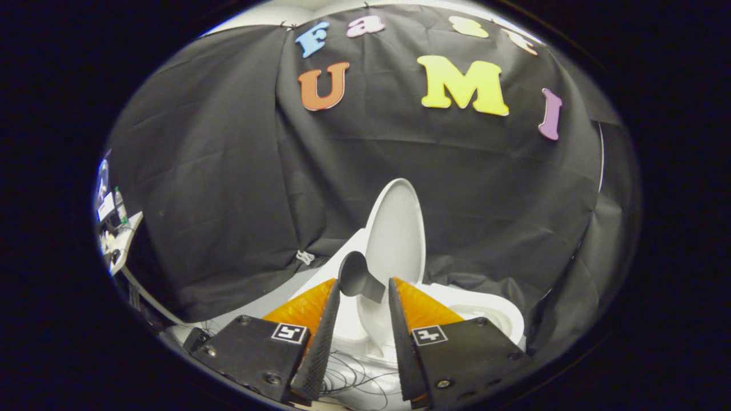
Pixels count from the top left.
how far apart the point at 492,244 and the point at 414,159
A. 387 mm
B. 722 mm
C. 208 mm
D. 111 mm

B

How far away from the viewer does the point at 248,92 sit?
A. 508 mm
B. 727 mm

B

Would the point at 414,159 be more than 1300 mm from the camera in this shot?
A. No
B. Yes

A

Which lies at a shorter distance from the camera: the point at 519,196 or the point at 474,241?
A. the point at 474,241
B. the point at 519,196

B

